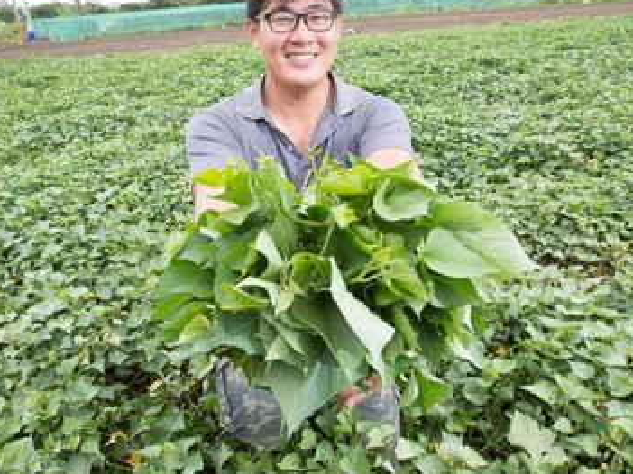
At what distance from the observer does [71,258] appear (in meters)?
3.06

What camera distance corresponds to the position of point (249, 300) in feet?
3.38

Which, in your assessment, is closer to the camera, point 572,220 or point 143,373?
point 143,373

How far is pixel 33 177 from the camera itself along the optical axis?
4.50 metres

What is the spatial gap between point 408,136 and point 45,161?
4.67 m

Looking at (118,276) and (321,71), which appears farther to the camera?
(118,276)

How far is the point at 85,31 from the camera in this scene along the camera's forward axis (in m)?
33.2

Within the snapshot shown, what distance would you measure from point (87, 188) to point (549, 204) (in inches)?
141

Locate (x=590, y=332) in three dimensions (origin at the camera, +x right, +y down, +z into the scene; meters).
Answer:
(1.04, 0.36, 1.99)

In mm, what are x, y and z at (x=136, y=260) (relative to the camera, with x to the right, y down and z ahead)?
(-1063, 135, 2970)

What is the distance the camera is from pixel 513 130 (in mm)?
5170

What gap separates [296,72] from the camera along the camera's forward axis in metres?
2.09

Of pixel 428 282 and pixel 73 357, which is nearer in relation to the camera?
pixel 428 282

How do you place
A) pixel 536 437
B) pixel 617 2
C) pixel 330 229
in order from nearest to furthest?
pixel 330 229 → pixel 536 437 → pixel 617 2

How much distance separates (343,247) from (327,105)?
1454mm

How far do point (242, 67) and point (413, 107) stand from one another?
6.16 metres

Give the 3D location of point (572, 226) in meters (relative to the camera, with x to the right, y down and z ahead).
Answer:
(1.66, -0.08, 3.35)

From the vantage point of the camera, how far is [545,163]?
4570mm

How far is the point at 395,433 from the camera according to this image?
5.85 feet

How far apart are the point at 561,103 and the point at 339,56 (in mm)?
7482

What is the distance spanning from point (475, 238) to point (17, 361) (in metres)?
2.01

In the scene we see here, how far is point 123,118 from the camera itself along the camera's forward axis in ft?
23.4

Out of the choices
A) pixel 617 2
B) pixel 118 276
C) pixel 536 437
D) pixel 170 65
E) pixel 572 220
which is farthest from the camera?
pixel 617 2
